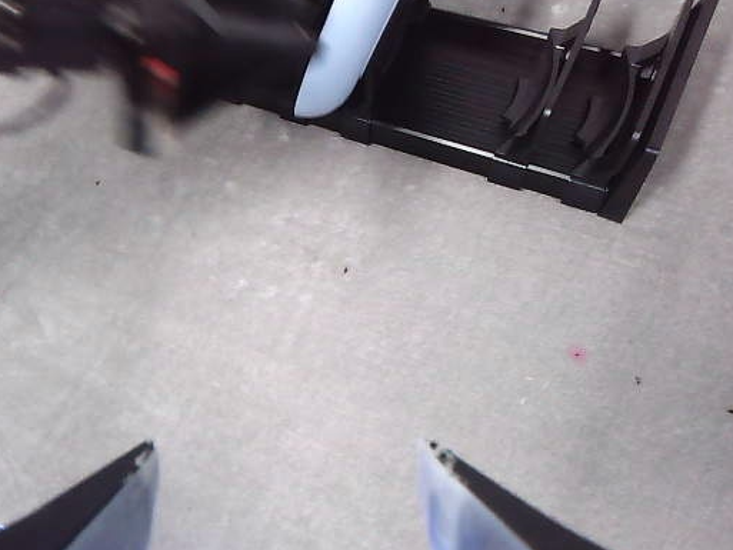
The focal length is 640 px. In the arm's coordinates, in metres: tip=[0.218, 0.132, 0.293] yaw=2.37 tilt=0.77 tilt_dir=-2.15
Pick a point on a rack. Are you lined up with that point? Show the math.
Rack: pixel (575, 122)
Going straight down, the gripper lands at: (376, 546)
Error right in the picture ≈ 0.146 m
Error up in the picture ≈ 0.277 m
Picture right, in the arm's axes = (cos(yaw), sin(yaw)) = (cos(2.37), sin(2.37)) = (-0.717, 0.697)
Picture up, in the arm's axes = (-sin(yaw), cos(yaw)) = (-0.697, -0.717)
Move = error right × picture right + error up × picture up = 0.146 × (-0.717, 0.697) + 0.277 × (-0.697, -0.717) = (-0.298, -0.097) m
Goal = tip + move = (0.218, 0.132) + (-0.298, -0.097) = (-0.080, 0.035) m
Length of the move = √((-0.298)² + (-0.097)²) = 0.313 m
Lined up (within 0.02 m)? 0.313 ≥ 0.02, so no
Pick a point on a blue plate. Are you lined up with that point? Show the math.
Blue plate: pixel (339, 52)
Going straight down, the gripper lands at: (376, 546)
Error right in the picture ≈ -0.006 m
Error up in the picture ≈ 0.260 m
Picture right, in the arm's axes = (cos(yaw), sin(yaw)) = (cos(2.37), sin(2.37)) = (-0.717, 0.697)
Picture up, in the arm's axes = (-sin(yaw), cos(yaw)) = (-0.697, -0.717)
Move = error right × picture right + error up × picture up = -0.006 × (-0.717, 0.697) + 0.260 × (-0.697, -0.717) = (-0.177, -0.191) m
Goal = tip + move = (0.218, 0.132) + (-0.177, -0.191) = (0.041, -0.059) m
Length of the move = √((-0.177)² + (-0.191)²) = 0.260 m
Lined up (within 0.02 m)? 0.260 ≥ 0.02, so no
